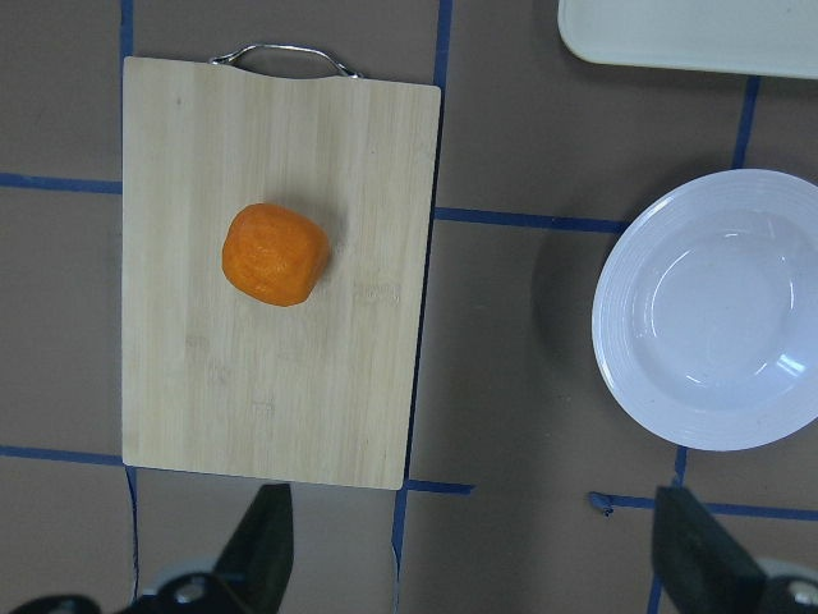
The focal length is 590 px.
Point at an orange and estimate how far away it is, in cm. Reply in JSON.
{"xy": [274, 253], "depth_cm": 41.1}
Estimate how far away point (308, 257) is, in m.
0.423
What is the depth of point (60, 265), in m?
0.491
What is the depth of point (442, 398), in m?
0.510
